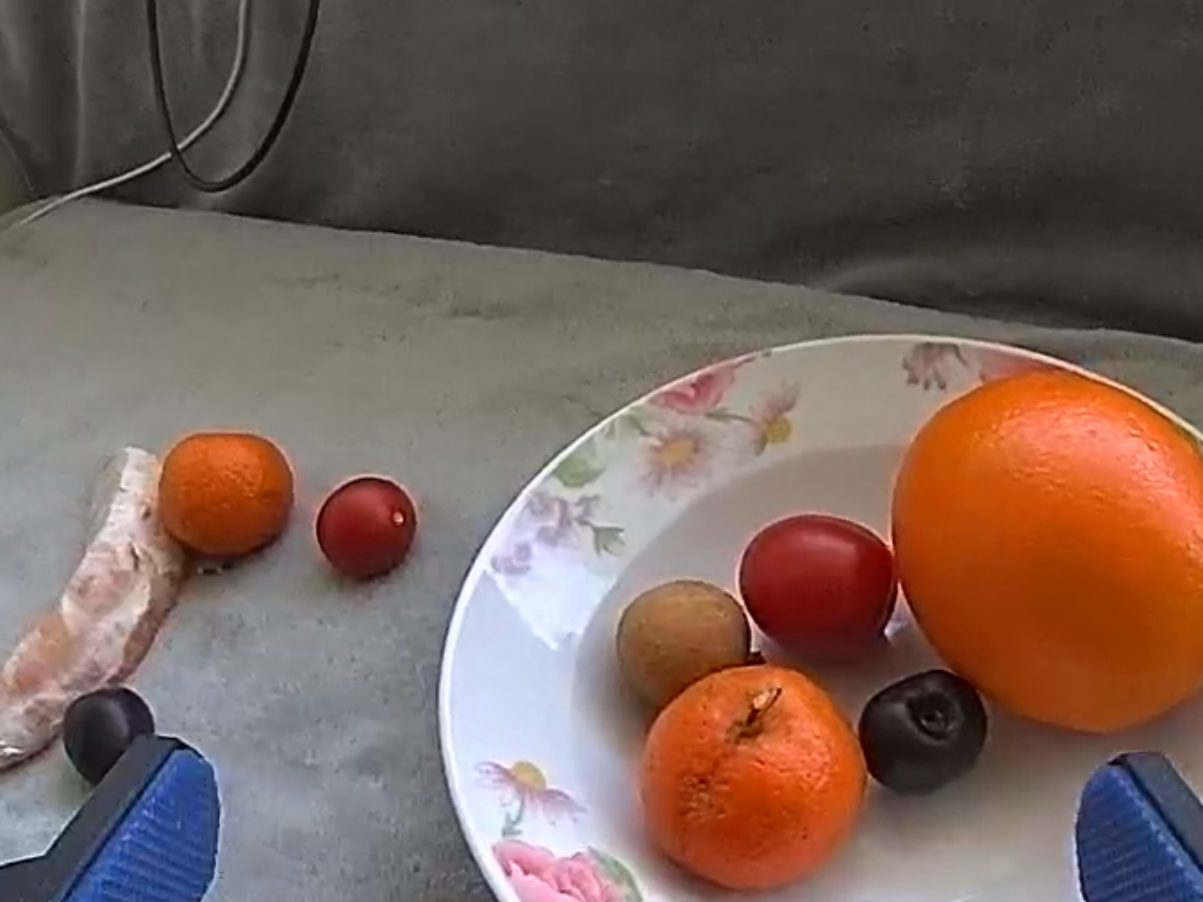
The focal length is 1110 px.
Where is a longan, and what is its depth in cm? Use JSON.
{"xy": [682, 640], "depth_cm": 21.4}
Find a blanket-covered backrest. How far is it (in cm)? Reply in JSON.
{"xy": [991, 2], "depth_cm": 27.6}
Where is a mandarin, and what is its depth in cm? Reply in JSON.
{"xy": [754, 774], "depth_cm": 18.2}
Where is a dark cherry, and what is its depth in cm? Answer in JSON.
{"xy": [923, 729], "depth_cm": 19.5}
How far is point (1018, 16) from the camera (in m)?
0.276
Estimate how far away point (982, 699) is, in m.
0.217
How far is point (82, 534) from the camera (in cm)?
30.1
